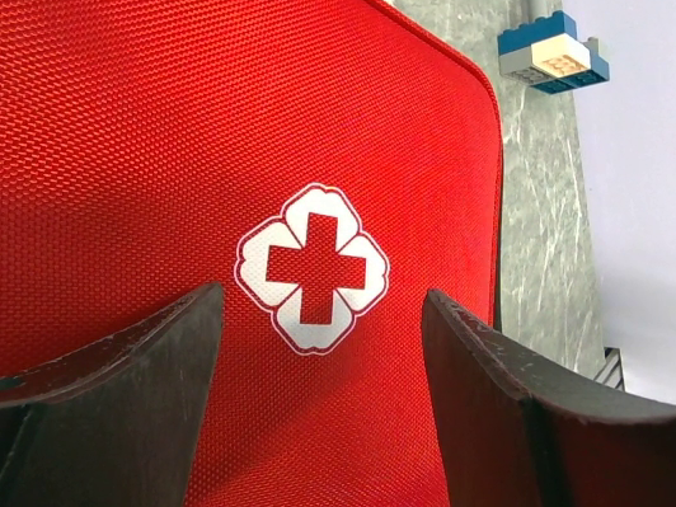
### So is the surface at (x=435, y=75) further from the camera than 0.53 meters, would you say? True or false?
False

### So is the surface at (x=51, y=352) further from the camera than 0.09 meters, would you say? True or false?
True

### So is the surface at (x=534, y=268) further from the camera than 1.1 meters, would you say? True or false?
False

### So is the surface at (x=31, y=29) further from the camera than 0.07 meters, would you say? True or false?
True

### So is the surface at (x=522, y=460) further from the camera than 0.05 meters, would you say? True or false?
True

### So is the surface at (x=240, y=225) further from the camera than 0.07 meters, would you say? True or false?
True

